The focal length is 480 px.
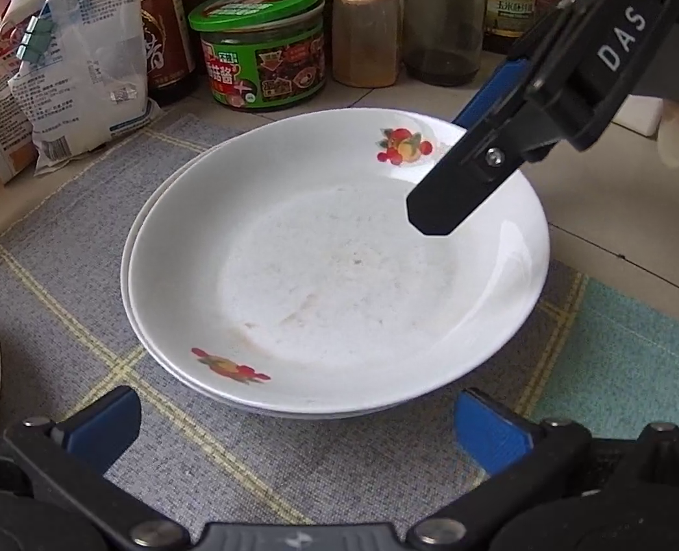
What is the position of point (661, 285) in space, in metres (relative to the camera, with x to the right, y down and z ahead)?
(0.185, 0.006, 0.232)

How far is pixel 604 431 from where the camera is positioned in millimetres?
176

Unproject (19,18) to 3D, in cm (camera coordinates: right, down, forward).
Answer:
(-24.3, -20.2, 27.3)

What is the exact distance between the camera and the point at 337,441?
0.594 ft

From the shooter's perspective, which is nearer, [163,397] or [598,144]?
[163,397]

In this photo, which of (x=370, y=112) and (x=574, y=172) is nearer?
(x=370, y=112)

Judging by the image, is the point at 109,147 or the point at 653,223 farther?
the point at 109,147

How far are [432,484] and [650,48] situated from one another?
16.0 cm

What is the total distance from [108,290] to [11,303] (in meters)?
0.067

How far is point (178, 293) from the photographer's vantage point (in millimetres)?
177

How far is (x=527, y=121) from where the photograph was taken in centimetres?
11.2

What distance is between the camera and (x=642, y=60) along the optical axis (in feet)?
0.302

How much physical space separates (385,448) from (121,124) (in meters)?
0.292

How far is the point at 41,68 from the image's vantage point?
27.2 cm

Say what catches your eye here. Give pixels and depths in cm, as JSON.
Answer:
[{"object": "grey mat", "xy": [58, 257], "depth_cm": 25.4}, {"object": "green-lidded jar", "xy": [259, 49], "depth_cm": 31.0}]

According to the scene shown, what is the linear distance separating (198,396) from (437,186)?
0.129 metres

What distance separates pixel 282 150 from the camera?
24.7 cm

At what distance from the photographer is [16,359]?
8.11 inches
